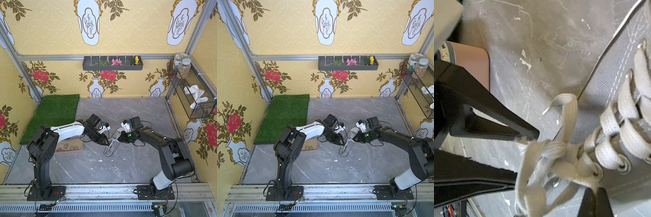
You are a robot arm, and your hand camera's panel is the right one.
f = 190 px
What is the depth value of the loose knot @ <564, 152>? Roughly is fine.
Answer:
11cm
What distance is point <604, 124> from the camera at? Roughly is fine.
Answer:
10cm
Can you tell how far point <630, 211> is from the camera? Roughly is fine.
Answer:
15cm
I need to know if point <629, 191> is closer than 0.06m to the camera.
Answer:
No
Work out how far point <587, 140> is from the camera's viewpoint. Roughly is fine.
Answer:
11cm
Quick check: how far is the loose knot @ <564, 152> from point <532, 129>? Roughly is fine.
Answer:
7cm
